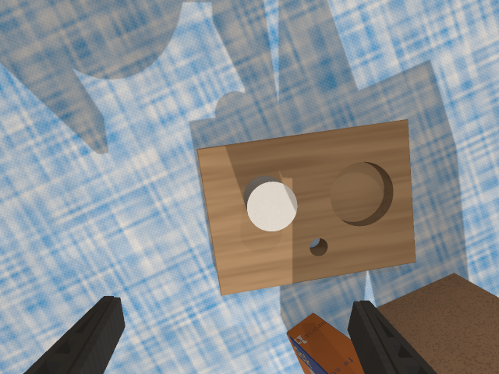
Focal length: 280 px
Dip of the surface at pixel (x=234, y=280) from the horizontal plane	0°
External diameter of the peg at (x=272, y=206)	2.0 cm
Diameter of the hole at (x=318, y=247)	0.9 cm
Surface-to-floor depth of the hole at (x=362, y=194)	0.8 cm
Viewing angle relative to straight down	9°
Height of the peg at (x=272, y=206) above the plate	2.3 cm
